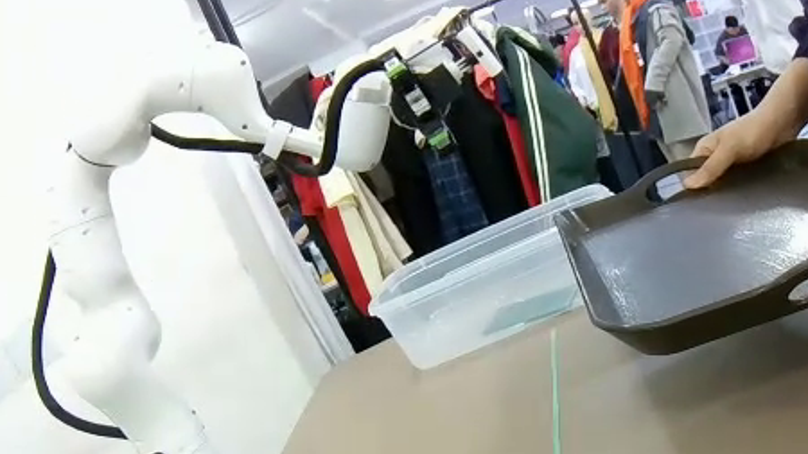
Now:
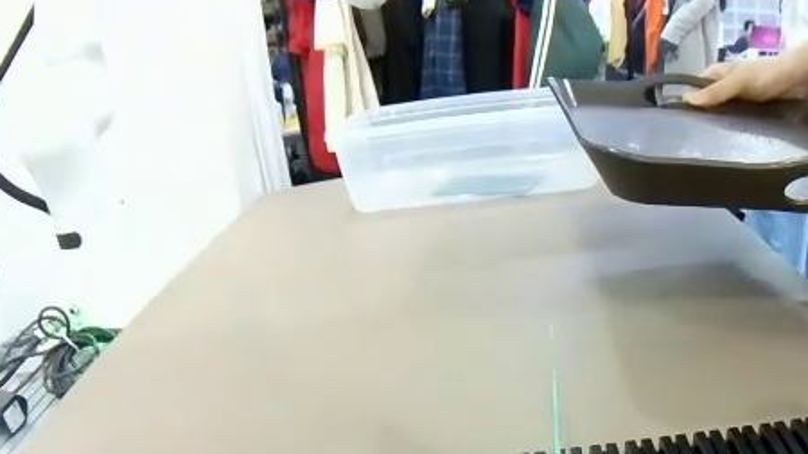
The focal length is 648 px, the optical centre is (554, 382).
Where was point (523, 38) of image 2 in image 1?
[518, 139]
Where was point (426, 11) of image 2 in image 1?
[420, 142]
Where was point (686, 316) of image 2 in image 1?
[747, 401]
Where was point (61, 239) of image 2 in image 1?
out of view
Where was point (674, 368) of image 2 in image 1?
out of view
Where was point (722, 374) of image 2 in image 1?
[793, 453]
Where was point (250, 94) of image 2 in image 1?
[280, 265]
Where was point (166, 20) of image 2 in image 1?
[178, 218]
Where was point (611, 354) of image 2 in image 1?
out of view
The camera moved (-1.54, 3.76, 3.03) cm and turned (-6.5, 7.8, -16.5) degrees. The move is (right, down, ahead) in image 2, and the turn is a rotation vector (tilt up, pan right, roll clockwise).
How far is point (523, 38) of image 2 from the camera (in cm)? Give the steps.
Match in image 1: (518, 139)
Lens distortion: too large to triangulate
Depth ≈ 163.5 cm
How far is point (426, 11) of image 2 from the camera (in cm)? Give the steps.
Match in image 1: (420, 142)
Lens distortion: too large to triangulate
Depth ≈ 158.5 cm
